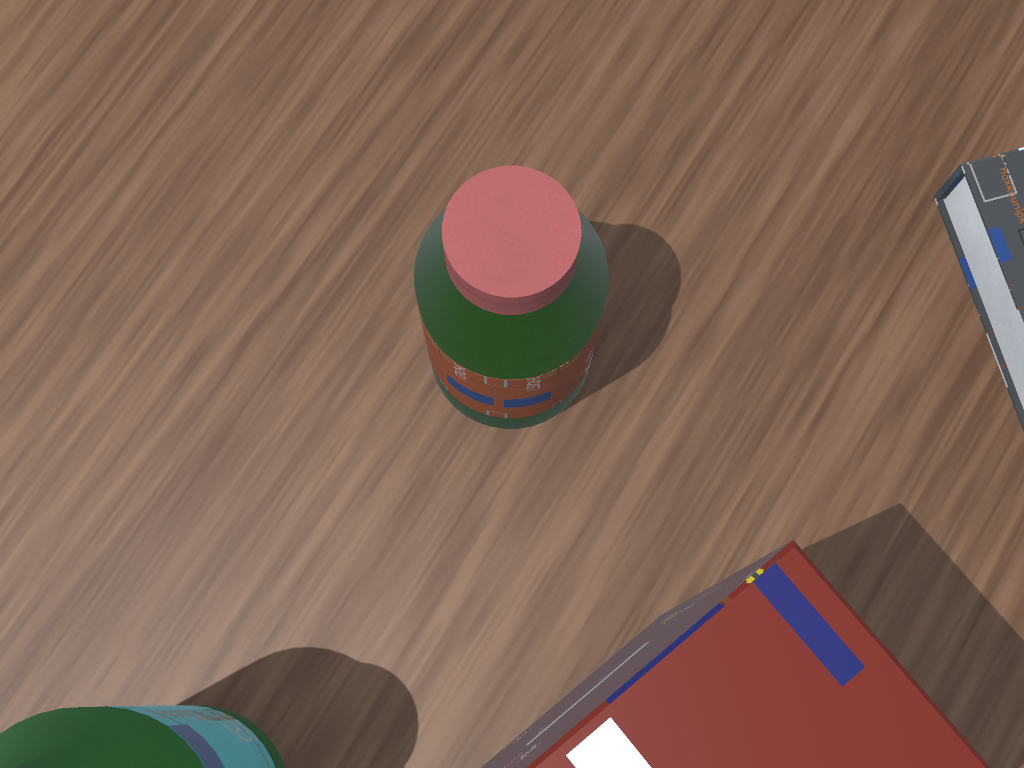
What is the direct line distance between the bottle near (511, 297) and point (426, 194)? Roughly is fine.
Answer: 0.12 m
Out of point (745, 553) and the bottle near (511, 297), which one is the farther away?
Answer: point (745, 553)
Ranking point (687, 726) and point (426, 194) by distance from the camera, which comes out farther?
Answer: point (426, 194)
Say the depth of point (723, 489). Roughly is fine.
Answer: 0.37 m
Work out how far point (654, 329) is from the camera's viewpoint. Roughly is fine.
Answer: 0.38 m
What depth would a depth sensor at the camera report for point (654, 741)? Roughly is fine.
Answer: 0.18 m
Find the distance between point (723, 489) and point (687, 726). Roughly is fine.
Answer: 0.19 m
